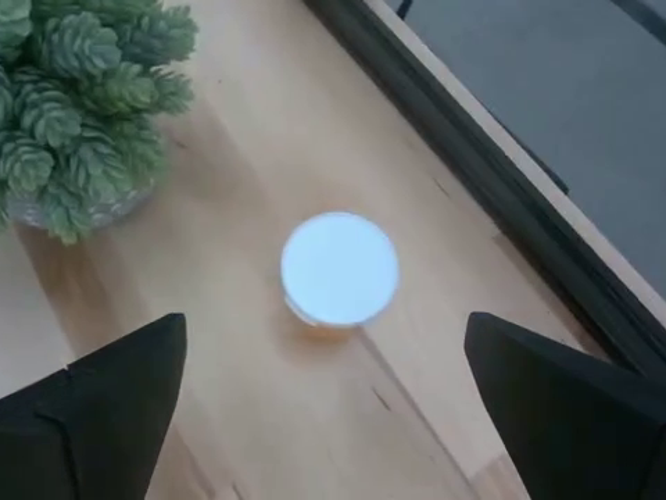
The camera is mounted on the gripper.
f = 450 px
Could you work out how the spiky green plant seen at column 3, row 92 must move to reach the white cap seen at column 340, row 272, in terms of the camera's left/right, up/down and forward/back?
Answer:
right 0.106 m, then down 0.056 m, then forward 0.034 m
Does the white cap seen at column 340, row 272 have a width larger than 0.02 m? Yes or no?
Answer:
yes
